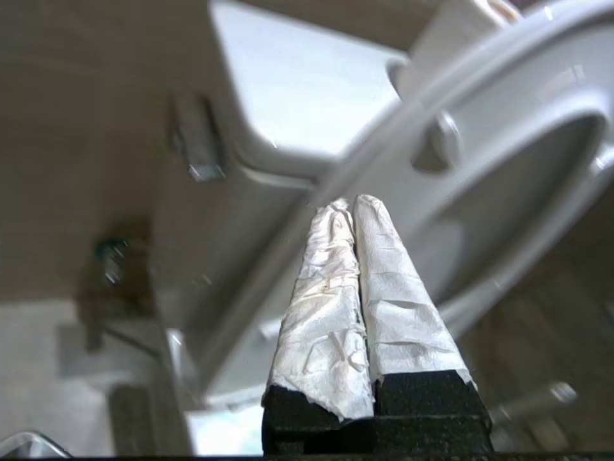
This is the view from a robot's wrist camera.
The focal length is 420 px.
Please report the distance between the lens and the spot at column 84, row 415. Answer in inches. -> The estimated depth of the spot at column 84, row 415 from the camera is 30.1 in.
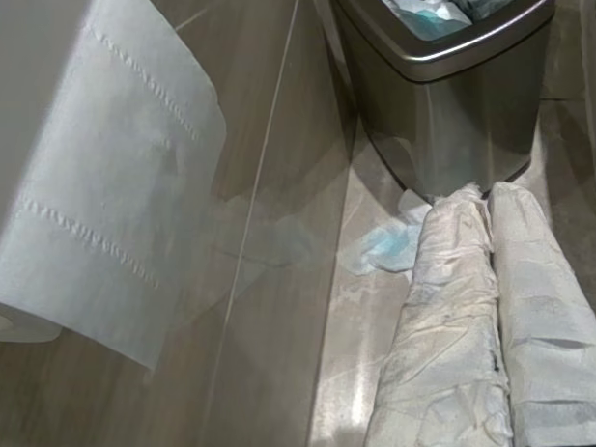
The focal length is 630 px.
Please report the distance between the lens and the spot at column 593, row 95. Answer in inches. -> The estimated depth of the spot at column 593, row 95 from the camera is 29.8 in.
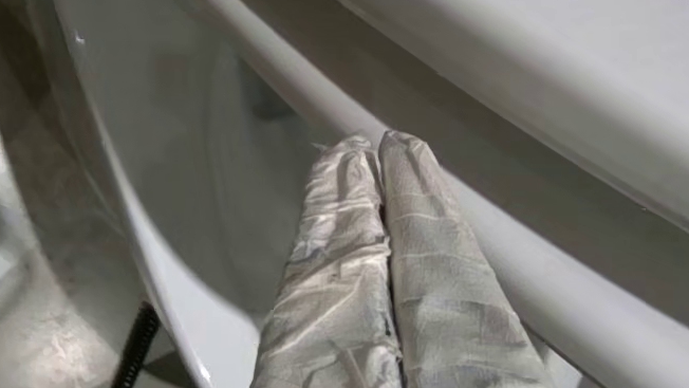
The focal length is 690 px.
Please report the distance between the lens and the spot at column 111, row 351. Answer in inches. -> The estimated depth of the spot at column 111, row 351 from the camera is 29.4 in.
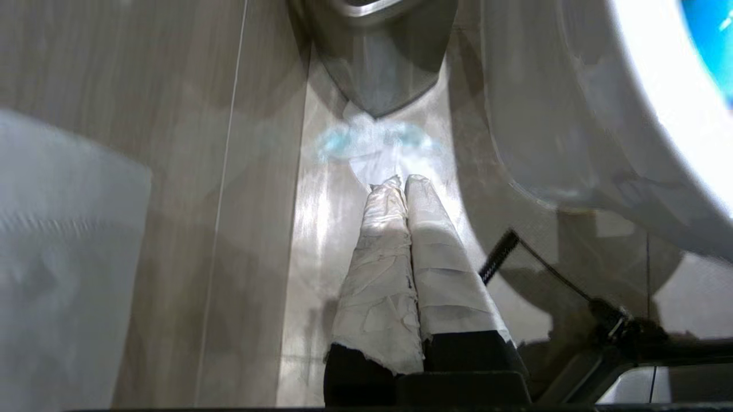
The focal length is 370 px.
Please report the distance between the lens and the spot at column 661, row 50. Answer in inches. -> The estimated depth of the spot at column 661, row 50 from the camera is 9.3 in.
